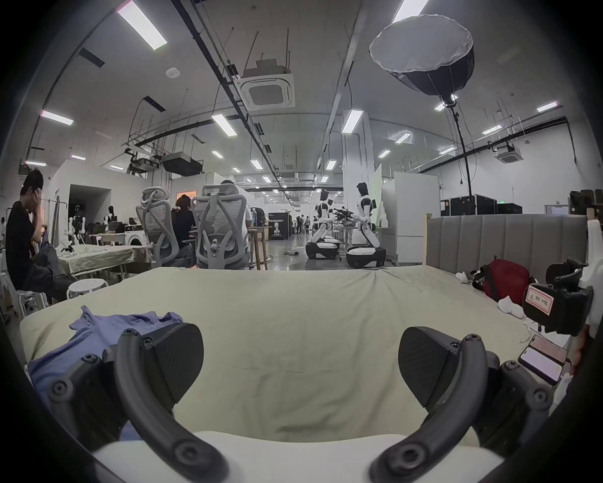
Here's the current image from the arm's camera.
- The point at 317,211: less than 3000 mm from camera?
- no
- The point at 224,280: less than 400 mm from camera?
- no
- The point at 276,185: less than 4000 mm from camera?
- no
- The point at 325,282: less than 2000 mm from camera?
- yes
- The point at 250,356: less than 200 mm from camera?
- no
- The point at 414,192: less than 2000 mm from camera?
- no
